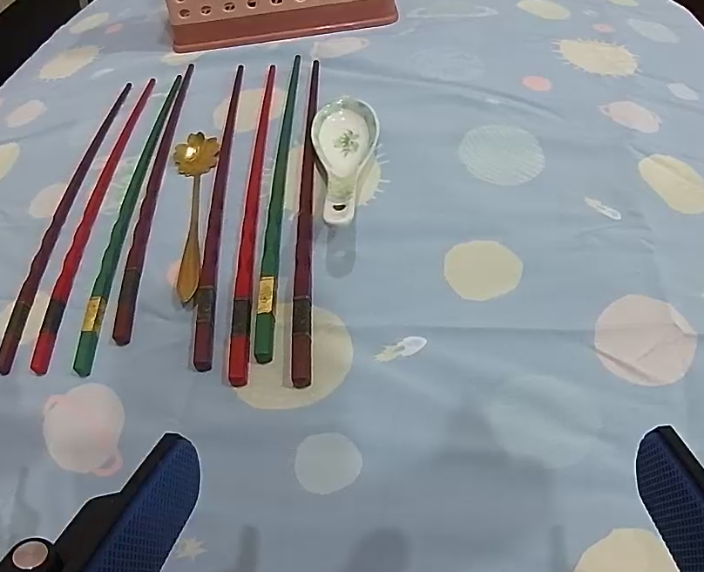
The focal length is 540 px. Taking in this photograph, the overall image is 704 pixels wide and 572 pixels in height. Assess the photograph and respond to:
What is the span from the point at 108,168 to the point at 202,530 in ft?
0.753

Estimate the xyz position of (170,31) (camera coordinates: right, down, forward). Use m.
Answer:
(-0.171, -0.228, 0.433)

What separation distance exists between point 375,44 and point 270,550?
1.115 ft

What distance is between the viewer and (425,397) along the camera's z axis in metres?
0.206

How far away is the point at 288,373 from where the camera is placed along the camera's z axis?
218mm

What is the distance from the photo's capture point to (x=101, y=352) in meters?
0.231

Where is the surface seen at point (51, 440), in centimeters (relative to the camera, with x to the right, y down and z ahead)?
(-13.5, 6.7, 20.6)

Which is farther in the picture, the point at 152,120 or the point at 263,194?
the point at 152,120

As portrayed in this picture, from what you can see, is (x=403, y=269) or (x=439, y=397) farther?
(x=403, y=269)

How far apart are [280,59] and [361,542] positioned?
0.326 m

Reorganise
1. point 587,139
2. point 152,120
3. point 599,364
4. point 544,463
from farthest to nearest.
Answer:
1. point 152,120
2. point 587,139
3. point 599,364
4. point 544,463

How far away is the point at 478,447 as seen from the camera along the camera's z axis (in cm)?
19.1

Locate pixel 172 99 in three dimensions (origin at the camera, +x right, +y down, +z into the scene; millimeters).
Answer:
(-130, -129, 351)

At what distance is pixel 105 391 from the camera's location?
21.9 centimetres

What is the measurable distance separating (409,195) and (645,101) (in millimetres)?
195

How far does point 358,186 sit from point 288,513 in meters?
0.167

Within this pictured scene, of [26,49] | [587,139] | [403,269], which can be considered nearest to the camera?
[403,269]

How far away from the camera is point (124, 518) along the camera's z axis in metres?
0.082

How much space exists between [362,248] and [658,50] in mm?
329

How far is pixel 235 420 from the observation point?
207 mm

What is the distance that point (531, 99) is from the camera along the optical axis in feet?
1.043

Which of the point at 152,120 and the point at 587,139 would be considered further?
the point at 152,120

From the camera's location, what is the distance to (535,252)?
0.797 ft
